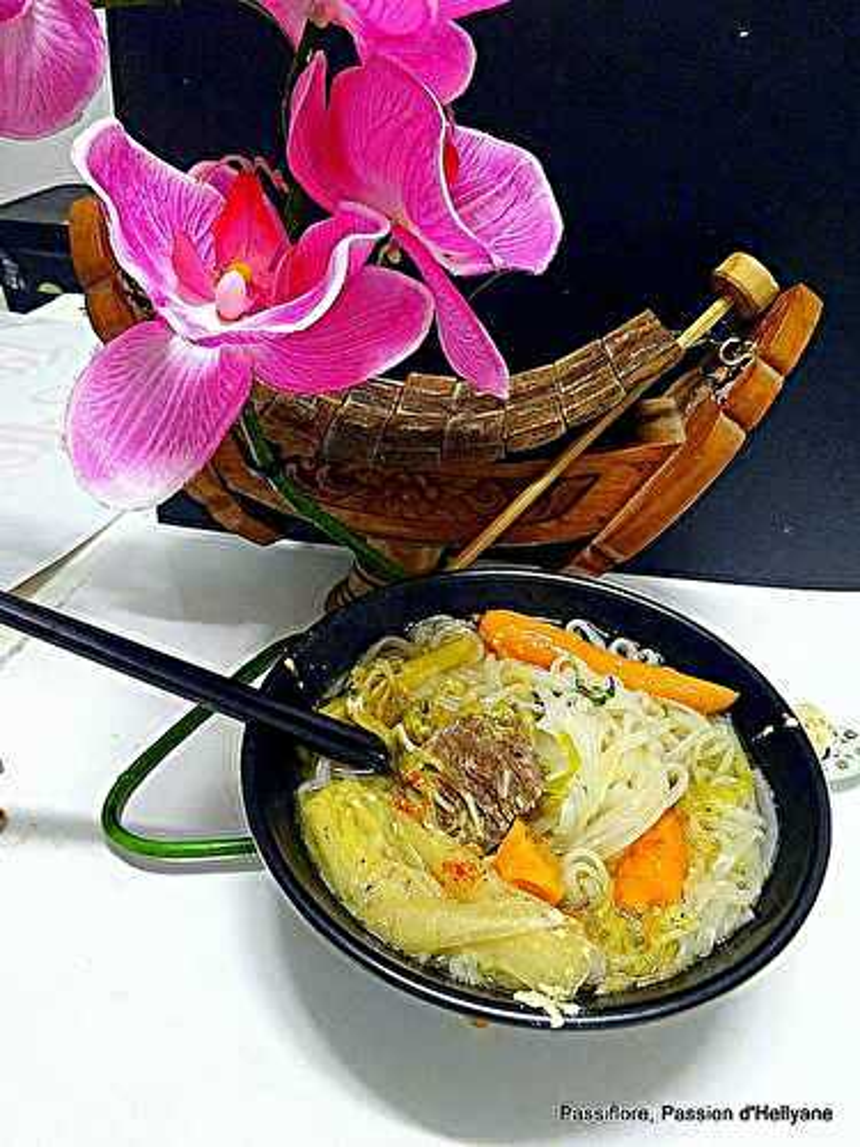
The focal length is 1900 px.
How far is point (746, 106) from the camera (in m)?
0.583
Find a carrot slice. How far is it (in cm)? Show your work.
Location: (599, 659)
Edges: (480, 625), (732, 703)
Apparent span = sqrt((732 - 480)^2 + (703 - 625)^2) = 264 px
True span: about 7.6 cm
Distance from the camera = focal length * true span / apparent span = 1900 * 7.6 / 264 = 54.7 cm
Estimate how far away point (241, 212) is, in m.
0.464
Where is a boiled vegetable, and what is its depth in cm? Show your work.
Location: (423, 891)
Edges: (301, 806), (581, 982)
Apparent span = sqrt((581 - 301)^2 + (982 - 806)^2) = 331 px
True span: about 8.3 cm
Distance from the camera = focal length * true span / apparent span = 1900 * 8.3 / 331 = 47.6 cm
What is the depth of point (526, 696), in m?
0.532
